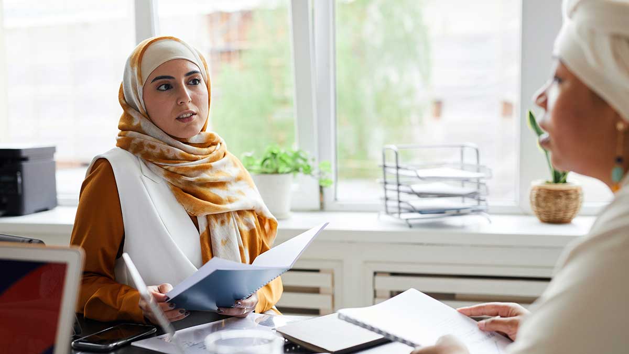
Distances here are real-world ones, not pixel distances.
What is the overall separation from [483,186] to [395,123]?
0.51m

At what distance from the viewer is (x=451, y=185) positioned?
2.68m

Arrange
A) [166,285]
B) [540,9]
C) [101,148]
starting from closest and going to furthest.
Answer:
[166,285], [540,9], [101,148]

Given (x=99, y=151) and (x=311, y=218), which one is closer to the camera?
(x=311, y=218)

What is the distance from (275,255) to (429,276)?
1.17m

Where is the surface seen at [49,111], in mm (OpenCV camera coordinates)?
(-1489, -367, 3346)

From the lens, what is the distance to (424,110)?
2.85 meters

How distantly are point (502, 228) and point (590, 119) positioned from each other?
157 cm

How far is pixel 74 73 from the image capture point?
3268 mm

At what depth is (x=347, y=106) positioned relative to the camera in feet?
9.48

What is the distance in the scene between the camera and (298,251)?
1360 mm

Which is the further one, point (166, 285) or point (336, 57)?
point (336, 57)

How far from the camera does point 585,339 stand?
80 centimetres

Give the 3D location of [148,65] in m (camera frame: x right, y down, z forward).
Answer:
(-0.50, -0.33, 1.78)

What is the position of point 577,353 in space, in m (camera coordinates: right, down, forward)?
(0.35, 0.24, 0.80)

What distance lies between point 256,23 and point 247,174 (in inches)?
45.2

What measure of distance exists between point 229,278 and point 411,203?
56.8 inches

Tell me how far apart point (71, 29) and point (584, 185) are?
2725 mm

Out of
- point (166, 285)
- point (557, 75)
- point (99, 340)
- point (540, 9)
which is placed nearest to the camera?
point (557, 75)

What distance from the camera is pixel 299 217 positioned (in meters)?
2.74

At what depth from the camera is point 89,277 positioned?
5.28 feet

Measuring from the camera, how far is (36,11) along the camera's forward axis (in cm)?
323
